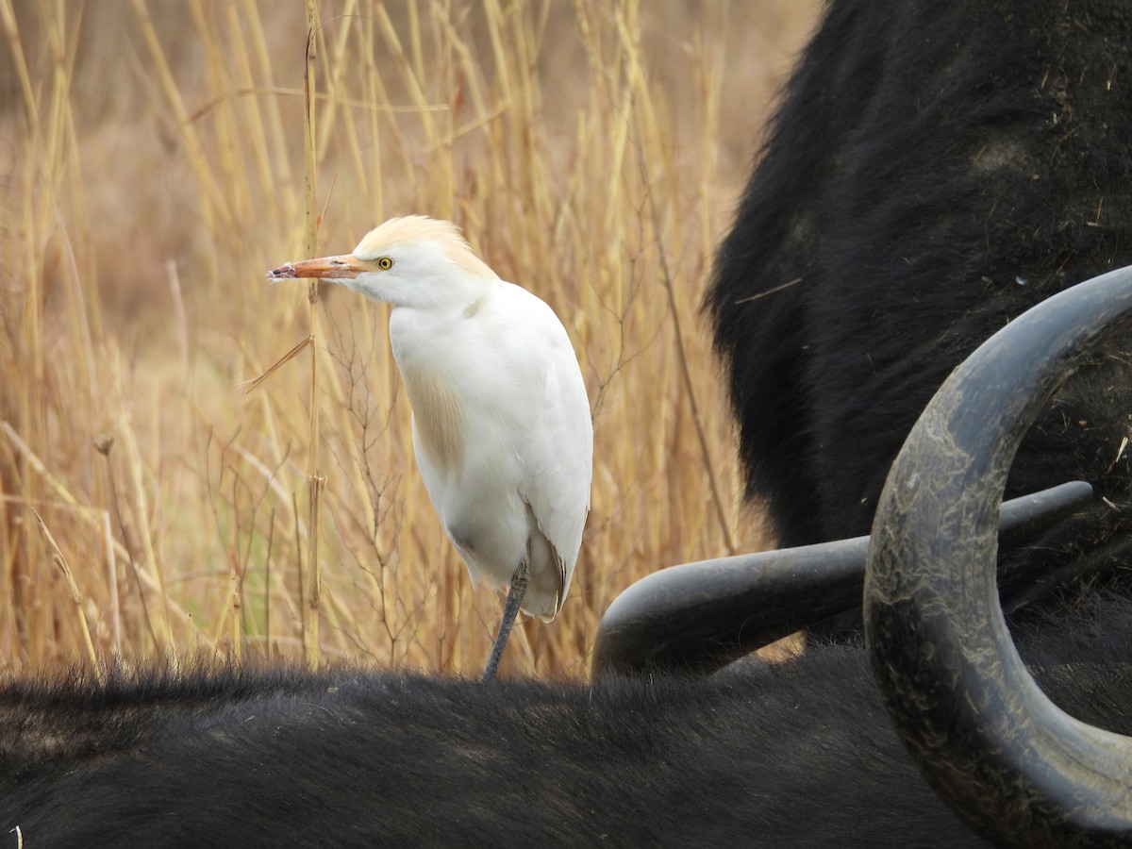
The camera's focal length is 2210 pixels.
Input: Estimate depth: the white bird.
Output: Approximately 4.6 ft.
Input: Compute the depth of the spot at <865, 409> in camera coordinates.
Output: The camera is 5.3 ft from the spot at <865, 409>.
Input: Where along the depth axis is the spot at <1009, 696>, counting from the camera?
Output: 3.4 ft from the camera.
